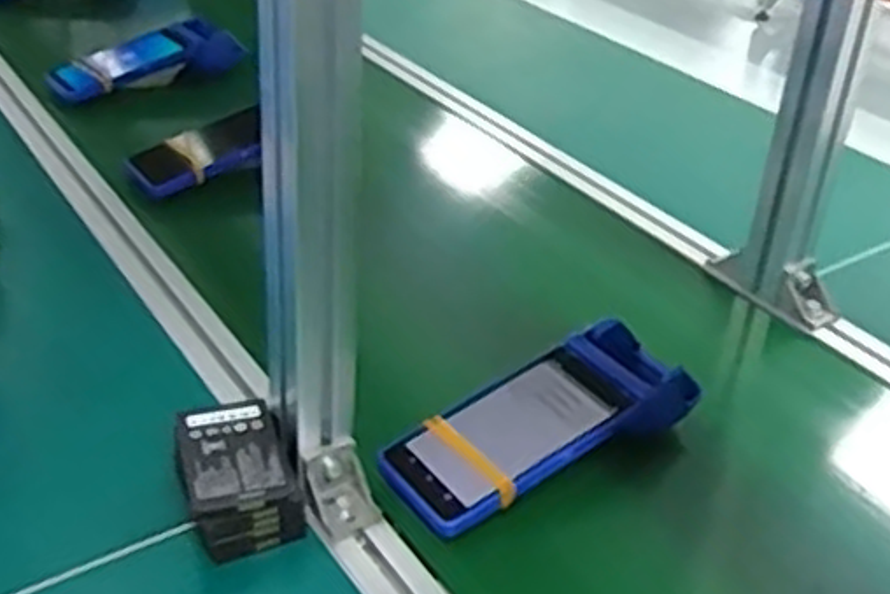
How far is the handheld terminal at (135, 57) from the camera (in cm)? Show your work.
Opposite edges: (46, 84), (241, 44)
Real size ≈ 23.4 cm
Apparent size = sqrt((241 - 46)^2 + (84 - 44)^2) = 199 px
Focal length ≈ 1060 px
Depth = focal length * real size / apparent size = 1060 * 23.4 / 199 = 124.6 cm
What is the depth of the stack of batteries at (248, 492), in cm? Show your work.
Opposite edges: (216, 406), (261, 552)
Real size ≈ 9.5 cm
Apparent size = sqrt((261 - 216)^2 + (552 - 406)^2) = 153 px
Depth = focal length * real size / apparent size = 1060 * 9.5 / 153 = 65.8 cm
